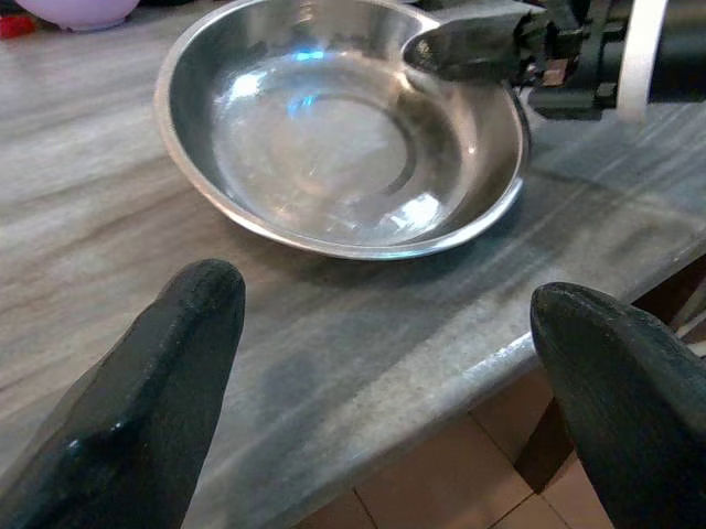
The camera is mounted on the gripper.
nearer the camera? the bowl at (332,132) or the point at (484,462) The bowl at (332,132) is closer.
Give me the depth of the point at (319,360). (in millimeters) Maybe 148 millimeters.
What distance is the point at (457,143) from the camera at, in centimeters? Close to 23.3 centimeters.
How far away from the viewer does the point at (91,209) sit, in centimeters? It's about 20.8 centimeters away.
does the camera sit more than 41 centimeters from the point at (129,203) No
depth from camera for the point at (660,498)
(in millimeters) Maybe 62 millimeters.
